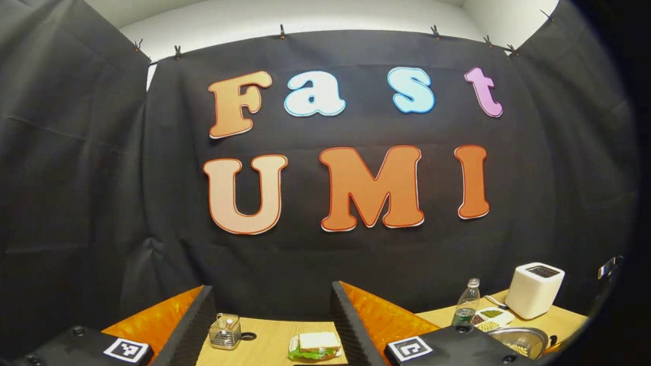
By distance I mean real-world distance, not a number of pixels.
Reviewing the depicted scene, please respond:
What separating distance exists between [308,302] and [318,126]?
71.8 centimetres

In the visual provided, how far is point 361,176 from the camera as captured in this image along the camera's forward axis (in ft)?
2.728

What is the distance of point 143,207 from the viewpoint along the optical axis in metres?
0.747

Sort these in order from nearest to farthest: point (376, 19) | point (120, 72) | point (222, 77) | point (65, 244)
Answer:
1. point (65, 244)
2. point (120, 72)
3. point (222, 77)
4. point (376, 19)

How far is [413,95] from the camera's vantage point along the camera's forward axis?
0.883m

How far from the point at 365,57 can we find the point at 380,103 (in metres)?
0.265

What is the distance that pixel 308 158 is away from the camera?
848 millimetres

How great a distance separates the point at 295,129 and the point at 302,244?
1.522 ft

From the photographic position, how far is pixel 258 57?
0.935 metres

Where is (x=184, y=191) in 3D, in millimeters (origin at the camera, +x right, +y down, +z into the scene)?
(-545, 41, 843)

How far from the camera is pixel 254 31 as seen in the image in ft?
3.245

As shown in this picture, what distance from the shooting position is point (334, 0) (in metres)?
1.205

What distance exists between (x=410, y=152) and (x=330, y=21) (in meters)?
0.961

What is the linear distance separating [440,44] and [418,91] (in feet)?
1.330

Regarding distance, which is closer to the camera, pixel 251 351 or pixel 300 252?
pixel 251 351

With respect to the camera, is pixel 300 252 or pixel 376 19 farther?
pixel 376 19

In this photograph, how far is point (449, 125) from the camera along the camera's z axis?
2.859 ft

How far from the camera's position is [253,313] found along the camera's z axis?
0.783 metres

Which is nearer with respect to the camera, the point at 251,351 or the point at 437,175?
the point at 251,351

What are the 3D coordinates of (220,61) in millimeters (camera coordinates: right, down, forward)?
(-455, -655, 937)

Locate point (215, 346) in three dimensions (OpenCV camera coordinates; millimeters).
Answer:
(-256, 505, 469)

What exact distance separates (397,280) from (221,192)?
0.738 m

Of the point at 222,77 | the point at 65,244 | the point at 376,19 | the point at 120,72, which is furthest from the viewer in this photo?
the point at 376,19
